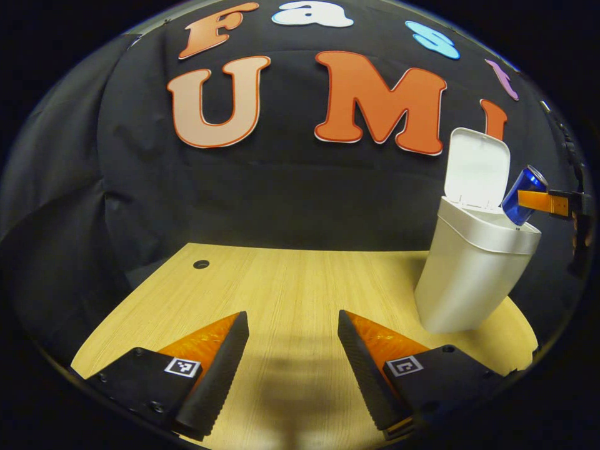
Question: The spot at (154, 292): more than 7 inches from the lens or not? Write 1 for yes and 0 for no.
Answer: 1

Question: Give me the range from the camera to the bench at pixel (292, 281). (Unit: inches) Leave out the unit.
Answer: 19.8

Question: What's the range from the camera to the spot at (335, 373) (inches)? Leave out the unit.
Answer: 9.7

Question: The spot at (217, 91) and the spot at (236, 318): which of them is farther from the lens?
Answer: spot at (217, 91)

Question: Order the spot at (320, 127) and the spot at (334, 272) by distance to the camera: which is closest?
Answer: spot at (320, 127)

